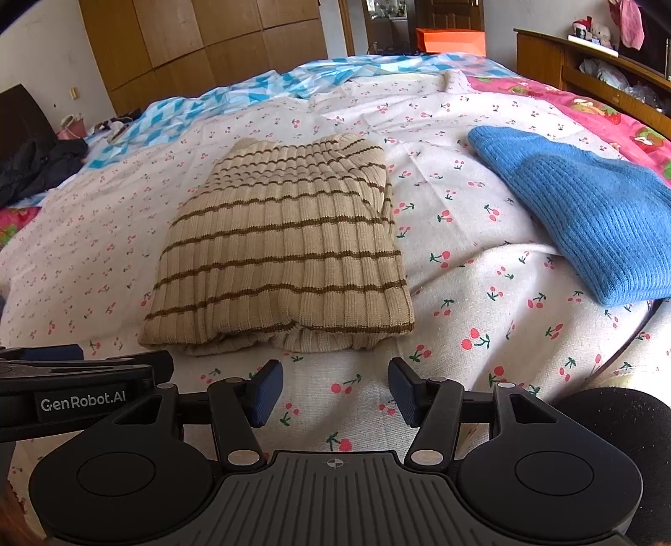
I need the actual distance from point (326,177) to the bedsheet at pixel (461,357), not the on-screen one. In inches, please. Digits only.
6.7
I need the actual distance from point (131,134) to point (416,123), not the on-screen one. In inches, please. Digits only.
42.7
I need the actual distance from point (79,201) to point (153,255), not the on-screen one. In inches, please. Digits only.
17.7
